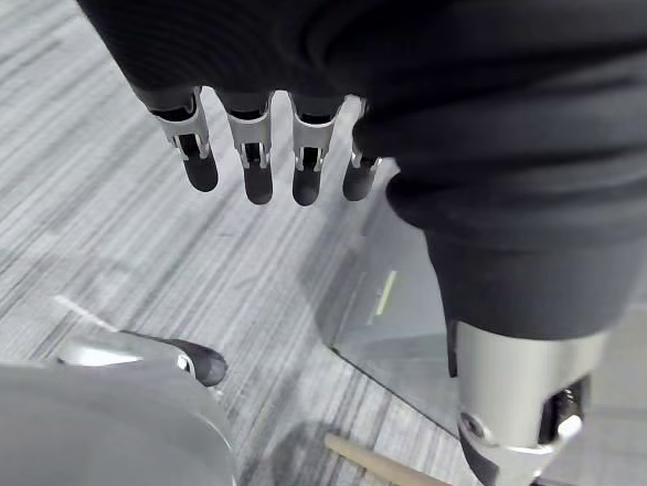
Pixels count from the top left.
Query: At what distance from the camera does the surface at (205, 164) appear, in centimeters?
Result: 15.4 centimetres.
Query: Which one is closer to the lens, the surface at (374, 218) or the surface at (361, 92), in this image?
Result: The surface at (361, 92).
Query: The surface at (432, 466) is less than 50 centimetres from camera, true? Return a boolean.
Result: False
